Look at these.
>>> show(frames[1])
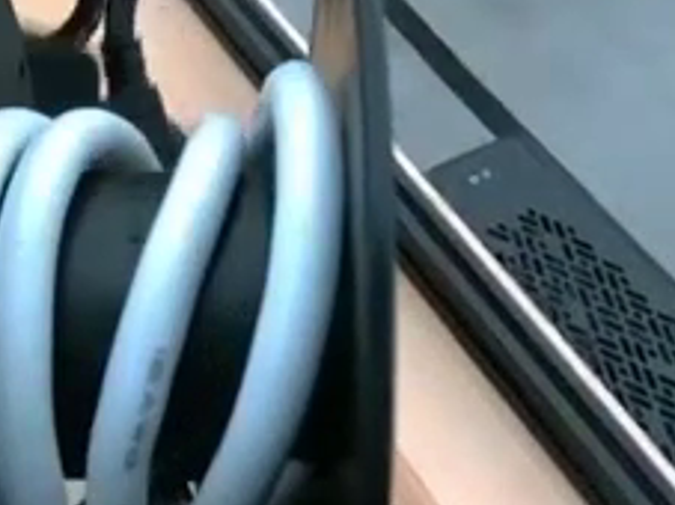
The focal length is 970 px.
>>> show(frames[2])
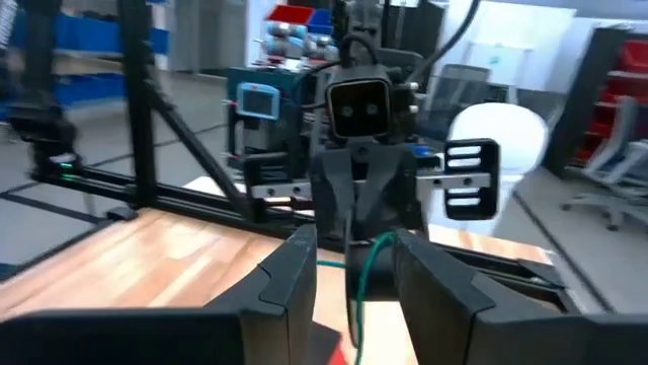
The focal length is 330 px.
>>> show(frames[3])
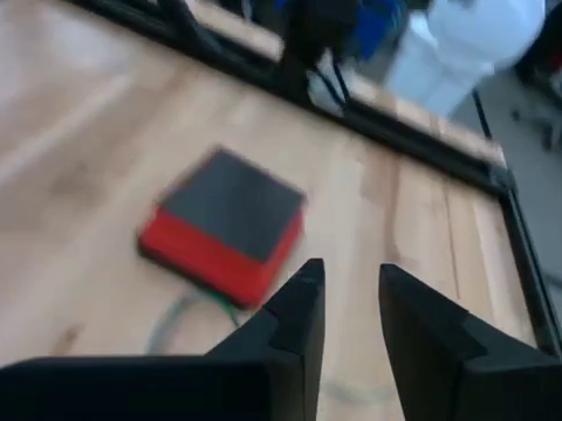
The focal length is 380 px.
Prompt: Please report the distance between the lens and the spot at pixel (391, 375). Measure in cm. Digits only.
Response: 30.4

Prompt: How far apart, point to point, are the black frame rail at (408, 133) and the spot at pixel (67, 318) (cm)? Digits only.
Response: 48.2

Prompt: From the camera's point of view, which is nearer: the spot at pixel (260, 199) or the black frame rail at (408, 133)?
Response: spot at pixel (260, 199)

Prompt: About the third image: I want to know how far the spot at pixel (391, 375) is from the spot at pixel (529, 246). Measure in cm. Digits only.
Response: 30.1

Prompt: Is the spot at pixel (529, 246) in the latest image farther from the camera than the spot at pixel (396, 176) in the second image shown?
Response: yes

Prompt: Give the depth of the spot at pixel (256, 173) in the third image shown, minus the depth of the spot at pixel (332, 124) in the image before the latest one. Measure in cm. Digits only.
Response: 8.6

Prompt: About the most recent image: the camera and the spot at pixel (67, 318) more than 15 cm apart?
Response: yes

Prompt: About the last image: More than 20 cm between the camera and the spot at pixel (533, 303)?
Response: yes

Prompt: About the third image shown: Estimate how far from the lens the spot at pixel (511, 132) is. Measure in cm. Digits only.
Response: 275.5

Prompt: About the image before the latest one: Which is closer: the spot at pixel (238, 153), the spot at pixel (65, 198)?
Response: spot at pixel (65, 198)

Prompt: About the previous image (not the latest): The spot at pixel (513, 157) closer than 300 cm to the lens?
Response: yes

